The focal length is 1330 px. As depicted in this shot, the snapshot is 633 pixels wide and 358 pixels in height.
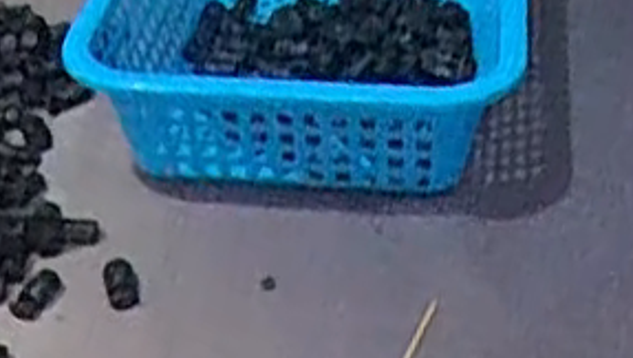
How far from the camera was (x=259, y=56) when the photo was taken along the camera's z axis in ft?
2.46

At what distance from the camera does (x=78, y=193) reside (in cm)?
66.2

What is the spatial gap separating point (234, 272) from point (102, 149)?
0.12 m

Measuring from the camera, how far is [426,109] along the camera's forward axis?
1.997ft

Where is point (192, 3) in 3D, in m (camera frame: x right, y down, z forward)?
(-0.074, -0.105, 0.798)

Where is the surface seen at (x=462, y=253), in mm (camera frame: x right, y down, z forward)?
(69, 35, 635)

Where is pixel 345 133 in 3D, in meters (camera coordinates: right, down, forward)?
(0.014, -0.022, 0.638)

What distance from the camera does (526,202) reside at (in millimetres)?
691

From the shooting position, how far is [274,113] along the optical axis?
0.63m

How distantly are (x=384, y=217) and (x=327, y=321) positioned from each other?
7.7 cm

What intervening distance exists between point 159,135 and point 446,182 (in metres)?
0.14

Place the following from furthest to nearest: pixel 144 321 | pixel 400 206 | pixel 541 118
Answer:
1. pixel 541 118
2. pixel 400 206
3. pixel 144 321

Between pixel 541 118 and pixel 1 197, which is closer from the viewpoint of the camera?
pixel 1 197

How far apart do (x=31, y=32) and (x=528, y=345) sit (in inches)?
13.98

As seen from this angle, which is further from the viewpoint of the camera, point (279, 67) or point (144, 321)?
point (279, 67)

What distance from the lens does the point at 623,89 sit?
822 mm

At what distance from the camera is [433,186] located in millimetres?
660

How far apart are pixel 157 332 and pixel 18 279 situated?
76mm

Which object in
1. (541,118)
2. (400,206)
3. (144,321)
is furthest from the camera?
(541,118)

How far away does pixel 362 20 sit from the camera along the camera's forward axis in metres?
0.77

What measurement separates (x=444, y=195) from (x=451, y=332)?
9.3 cm

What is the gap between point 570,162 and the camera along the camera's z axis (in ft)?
2.45
